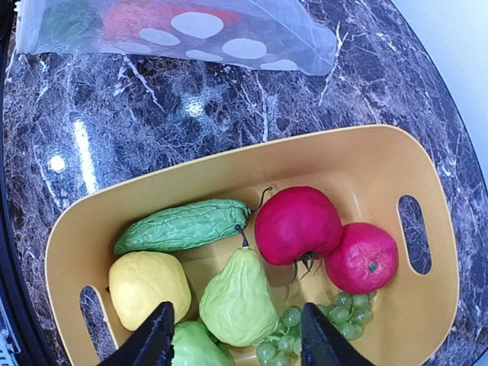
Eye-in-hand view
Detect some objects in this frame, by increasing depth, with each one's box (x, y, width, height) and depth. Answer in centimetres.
yellow fruit: [109, 252, 82, 78]; 18.4 cm
green pear: [199, 226, 80, 121]; 19.0 cm
pink round fruit: [255, 187, 87, 79]; 20.0 cm
pink round fruit: [325, 223, 73, 71]; 20.7 cm
green round fruit: [278, 335, 17, 19]; 21.0 cm
green round fruit: [256, 342, 21, 19]; 21.6 cm
green round fruit: [331, 306, 19, 18]; 21.9 cm
green round fruit: [354, 323, 10, 16]; 22.0 cm
green cucumber: [114, 199, 143, 56]; 22.5 cm
green round fruit: [281, 307, 20, 21]; 22.6 cm
green round fruit: [351, 309, 20, 16]; 22.8 cm
green round fruit: [352, 295, 18, 14]; 23.1 cm
green round fruit: [335, 292, 17, 17]; 23.5 cm
beige plastic basket: [46, 126, 413, 240]; 24.6 cm

